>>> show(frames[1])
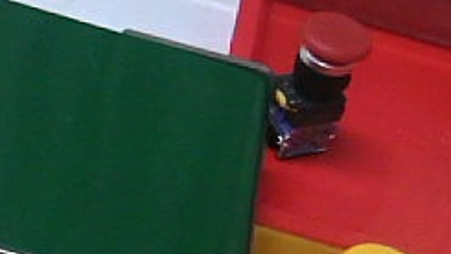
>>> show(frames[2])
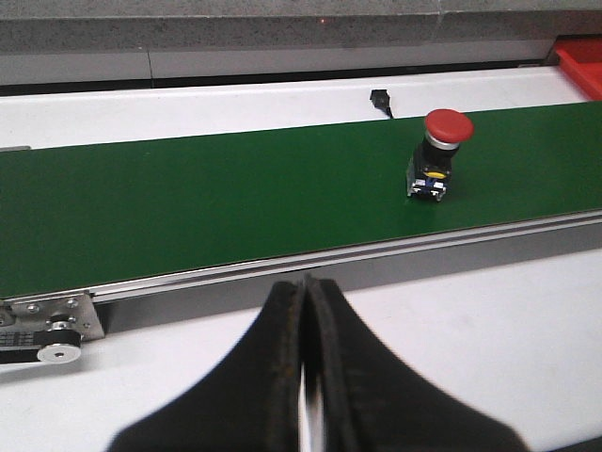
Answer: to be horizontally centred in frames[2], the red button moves left.
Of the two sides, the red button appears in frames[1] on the right.
